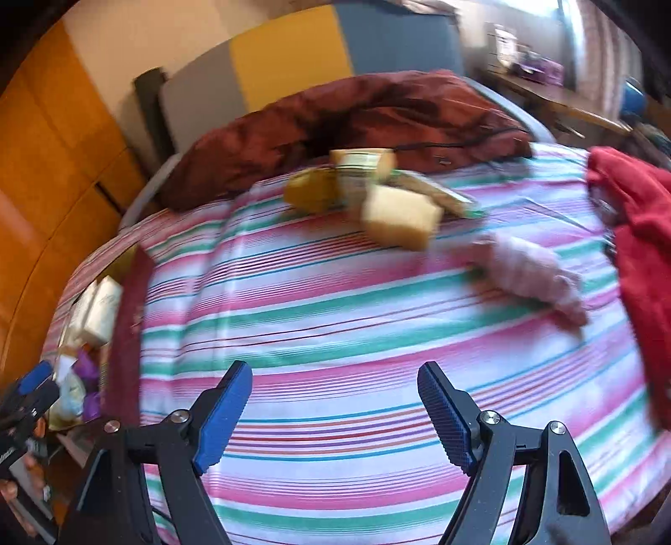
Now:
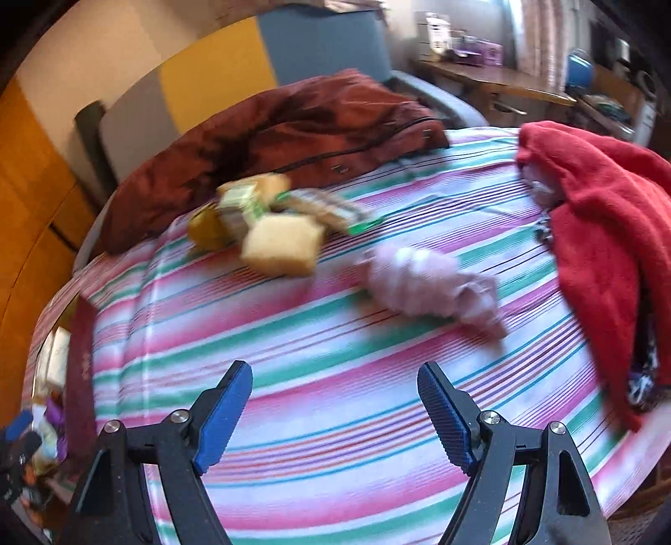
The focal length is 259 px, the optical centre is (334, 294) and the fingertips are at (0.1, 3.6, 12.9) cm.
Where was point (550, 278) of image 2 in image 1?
[613, 286]
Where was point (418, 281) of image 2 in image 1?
[530, 267]
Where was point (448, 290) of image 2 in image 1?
[550, 279]
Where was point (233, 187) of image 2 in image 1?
[351, 153]
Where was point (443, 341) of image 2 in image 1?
[540, 323]
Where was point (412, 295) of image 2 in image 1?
[524, 278]
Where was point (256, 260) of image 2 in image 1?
[379, 226]
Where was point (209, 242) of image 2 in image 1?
[314, 205]
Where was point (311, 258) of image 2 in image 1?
[429, 234]
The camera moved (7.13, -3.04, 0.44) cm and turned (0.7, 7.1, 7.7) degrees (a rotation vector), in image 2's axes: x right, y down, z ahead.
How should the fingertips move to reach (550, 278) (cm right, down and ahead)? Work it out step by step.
Same point in image 1: (613, 286)
Lens distortion: too large to triangulate
Depth ≈ 18.2 cm
Right of the camera ≈ 20.5 cm
Down from the camera ≈ -1.5 cm
Offset = (right, down, depth) - fingertips = (20.5, -1.5, 18.2) - (0.1, 3.6, 12.9) = (20.4, -5.1, 5.3) cm
Would the fingertips close on that exact spot? no
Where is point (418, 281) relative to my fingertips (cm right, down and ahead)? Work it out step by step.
Same point in image 1: (530, 267)
Lens distortion: too large to triangulate
Depth ≈ 17.0 cm
Right of the camera ≈ 5.7 cm
Down from the camera ≈ -0.8 cm
Offset = (right, down, depth) - fingertips = (5.7, -0.8, 17.0) - (0.1, 3.6, 12.9) = (5.6, -4.4, 4.1) cm
Would the fingertips close on that exact spot? no
